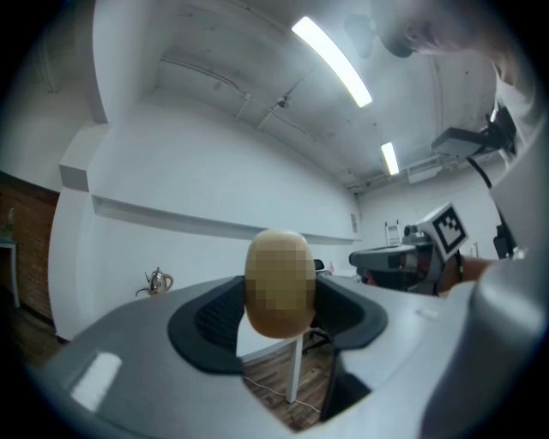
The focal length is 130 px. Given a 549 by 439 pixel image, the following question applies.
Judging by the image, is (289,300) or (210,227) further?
(210,227)

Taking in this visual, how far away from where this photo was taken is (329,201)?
2.67 m

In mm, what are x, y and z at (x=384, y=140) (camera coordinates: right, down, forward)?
(2303, -1620, 2038)

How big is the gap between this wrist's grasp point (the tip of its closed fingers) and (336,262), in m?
3.01

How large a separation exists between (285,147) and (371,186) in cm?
317.4

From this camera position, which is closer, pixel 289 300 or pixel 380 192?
pixel 289 300

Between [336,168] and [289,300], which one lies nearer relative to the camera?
[289,300]

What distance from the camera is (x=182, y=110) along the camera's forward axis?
3.634ft

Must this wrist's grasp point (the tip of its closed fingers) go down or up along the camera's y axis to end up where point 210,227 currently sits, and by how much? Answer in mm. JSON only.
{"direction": "down", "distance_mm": 65}

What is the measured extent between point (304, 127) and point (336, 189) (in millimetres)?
1717

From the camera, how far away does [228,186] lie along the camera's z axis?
4.372 ft

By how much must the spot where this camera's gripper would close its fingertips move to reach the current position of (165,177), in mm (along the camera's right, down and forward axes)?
(-1016, -410, 830)

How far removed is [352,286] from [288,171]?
6.924 feet

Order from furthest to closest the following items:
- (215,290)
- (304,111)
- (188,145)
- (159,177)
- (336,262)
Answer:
(336,262), (304,111), (188,145), (159,177), (215,290)

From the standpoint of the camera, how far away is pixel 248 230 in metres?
1.52

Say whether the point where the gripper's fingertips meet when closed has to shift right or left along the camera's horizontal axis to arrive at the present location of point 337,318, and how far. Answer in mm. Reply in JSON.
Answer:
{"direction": "right", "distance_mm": 27}

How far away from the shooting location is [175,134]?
1038mm

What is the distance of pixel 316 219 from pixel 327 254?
811 millimetres

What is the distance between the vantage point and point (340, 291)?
0.207 feet

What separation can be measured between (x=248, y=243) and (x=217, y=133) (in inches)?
55.88

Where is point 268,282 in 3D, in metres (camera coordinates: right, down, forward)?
(-0.006, 0.046, 0.084)

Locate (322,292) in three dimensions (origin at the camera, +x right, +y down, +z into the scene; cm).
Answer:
(3.2, 5.2, 7.8)

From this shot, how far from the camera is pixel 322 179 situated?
2.71 m

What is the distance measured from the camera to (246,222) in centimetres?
137.3

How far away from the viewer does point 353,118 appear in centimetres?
174.3

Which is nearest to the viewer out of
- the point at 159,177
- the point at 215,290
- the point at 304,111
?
the point at 215,290

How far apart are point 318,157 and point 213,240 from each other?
2462 mm
